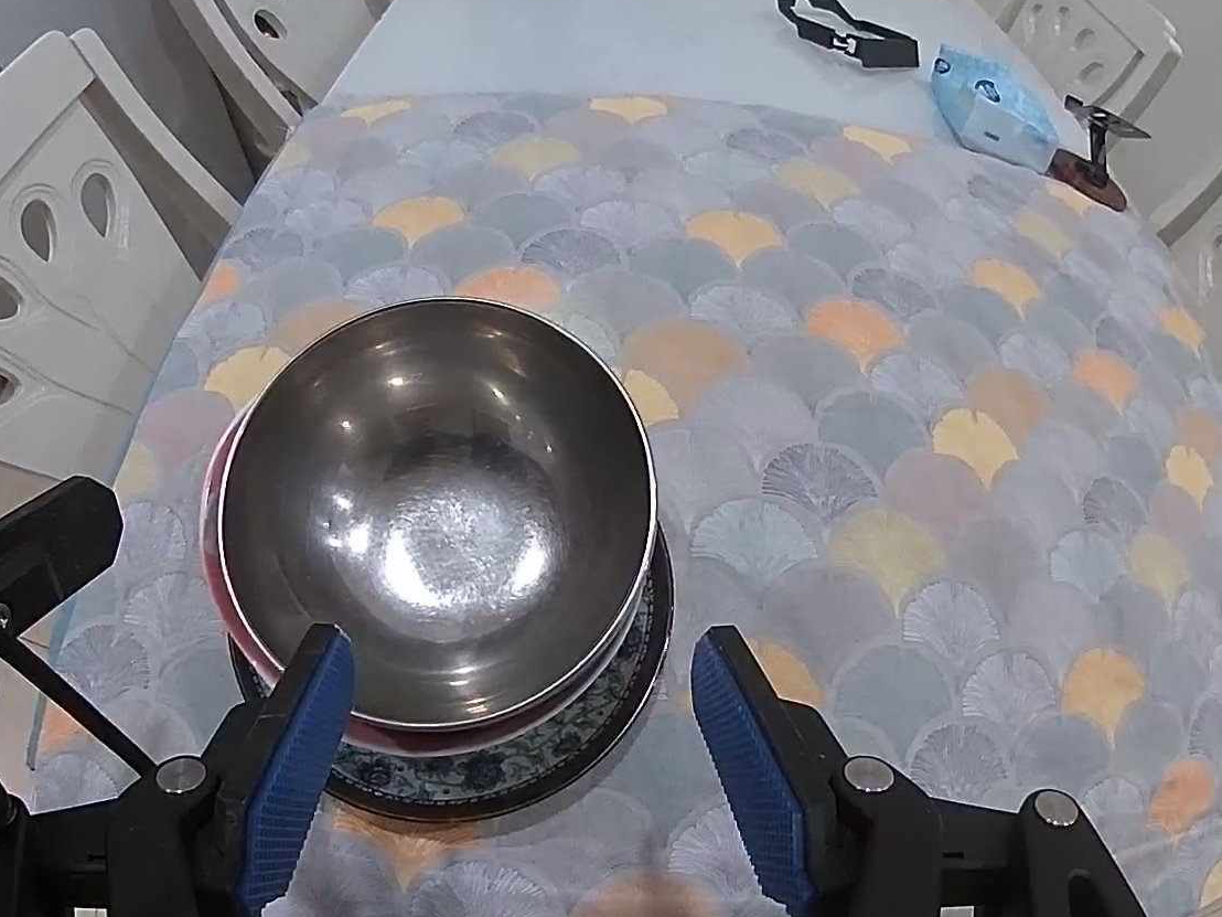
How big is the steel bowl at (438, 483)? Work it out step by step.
Physical size ≈ 11.7 cm
Opposite edges: (429, 299), (443, 728)
Apparent size = √((443 − 429)² + (728 − 299)²) = 429 px
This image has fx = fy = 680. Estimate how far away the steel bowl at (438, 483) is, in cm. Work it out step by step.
Depth = focal length × physical size / apparent size = 680 × 11.7 / 429 = 18.5 cm
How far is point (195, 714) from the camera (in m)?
0.258
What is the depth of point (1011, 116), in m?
0.393
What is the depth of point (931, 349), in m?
0.324
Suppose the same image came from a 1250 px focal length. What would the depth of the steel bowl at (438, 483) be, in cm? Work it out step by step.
Depth = focal length × physical size / apparent size = 1250 × 11.7 / 429 = 34.1 cm
